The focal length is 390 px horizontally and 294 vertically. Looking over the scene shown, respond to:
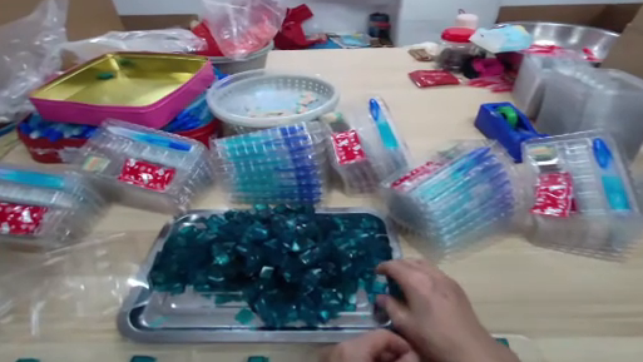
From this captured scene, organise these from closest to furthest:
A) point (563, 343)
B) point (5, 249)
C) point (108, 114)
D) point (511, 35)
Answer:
point (563, 343), point (5, 249), point (108, 114), point (511, 35)

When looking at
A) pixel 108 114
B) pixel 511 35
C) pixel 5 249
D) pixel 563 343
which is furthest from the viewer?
pixel 511 35

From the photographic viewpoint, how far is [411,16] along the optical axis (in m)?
1.618

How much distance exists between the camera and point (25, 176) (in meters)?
0.498

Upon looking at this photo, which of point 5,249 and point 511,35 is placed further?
point 511,35

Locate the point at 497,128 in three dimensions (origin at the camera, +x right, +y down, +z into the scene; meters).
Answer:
(0.319, -0.127, 0.706)

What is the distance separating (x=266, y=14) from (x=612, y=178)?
0.798 meters

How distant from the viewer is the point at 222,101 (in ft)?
2.312

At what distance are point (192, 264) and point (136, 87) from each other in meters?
0.573

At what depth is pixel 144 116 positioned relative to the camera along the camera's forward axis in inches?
24.46

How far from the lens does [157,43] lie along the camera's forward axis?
71.4cm

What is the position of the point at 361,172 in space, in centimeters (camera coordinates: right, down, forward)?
(5.6, -1.8, 57.2)

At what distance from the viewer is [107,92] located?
2.708 ft

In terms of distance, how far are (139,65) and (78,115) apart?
23.9cm

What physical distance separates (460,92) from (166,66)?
2.283 ft

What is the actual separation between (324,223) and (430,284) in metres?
0.190

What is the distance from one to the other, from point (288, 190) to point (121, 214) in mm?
259

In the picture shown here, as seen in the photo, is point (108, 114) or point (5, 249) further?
point (108, 114)

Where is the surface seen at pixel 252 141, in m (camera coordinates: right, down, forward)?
(-0.093, -0.071, 0.529)

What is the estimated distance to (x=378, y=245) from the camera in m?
0.518

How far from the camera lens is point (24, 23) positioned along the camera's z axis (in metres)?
0.624

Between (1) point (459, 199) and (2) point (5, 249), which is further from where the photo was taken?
(2) point (5, 249)

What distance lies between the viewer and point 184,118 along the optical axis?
26.04 inches
